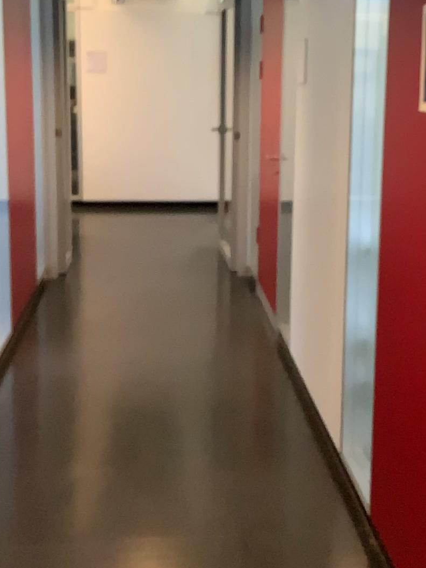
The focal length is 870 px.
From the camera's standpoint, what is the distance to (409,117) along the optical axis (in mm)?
2346

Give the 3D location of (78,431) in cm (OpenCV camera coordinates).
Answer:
(-57, 63, 384)

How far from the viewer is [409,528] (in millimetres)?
2438

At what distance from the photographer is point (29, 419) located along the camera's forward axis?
3.95 meters

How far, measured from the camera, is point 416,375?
239cm

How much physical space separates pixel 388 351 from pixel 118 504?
1.21 metres

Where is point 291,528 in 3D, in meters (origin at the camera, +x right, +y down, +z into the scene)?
(0.28, 0.84, 3.07)

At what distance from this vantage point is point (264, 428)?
12.8ft

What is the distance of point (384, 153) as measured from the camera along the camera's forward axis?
2541mm

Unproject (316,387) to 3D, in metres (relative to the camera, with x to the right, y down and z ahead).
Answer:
(0.43, 0.42, 3.60)

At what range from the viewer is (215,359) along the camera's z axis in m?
4.78

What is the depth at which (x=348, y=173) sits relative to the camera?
316cm

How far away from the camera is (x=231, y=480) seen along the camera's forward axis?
3.42m
